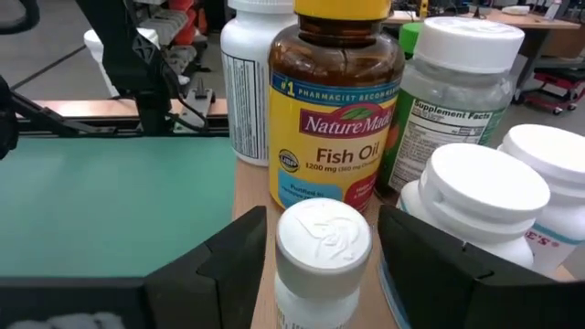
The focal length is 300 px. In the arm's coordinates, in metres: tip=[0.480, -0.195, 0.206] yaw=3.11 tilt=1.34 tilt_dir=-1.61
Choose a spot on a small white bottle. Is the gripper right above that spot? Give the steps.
Small white bottle: at (323, 251)
Where the gripper would land: (322, 215)
Gap right in the image: about -0.001 m
Gap up in the image: about -0.020 m
Image right, in the arm's axes = (cos(yaw), sin(yaw)) = (cos(3.11), sin(3.11)) = (-1.000, 0.032)
Image up, in the arm's axes = (-sin(yaw), cos(yaw)) = (-0.032, -1.000)
Move = gap right * image right + gap up * image up = -0.001 * (-1.000, 0.032) + (-0.020) * (-0.032, -1.000) = (0.002, 0.020) m
Target = tip + move = (0.480, -0.195) + (0.002, 0.020) = (0.482, -0.175) m
Length of the move = sqrt(0.002^2 + 0.020^2) = 0.02010 m
Lined up (within 0.02 m)? 0.02010 >= 0.02, so no
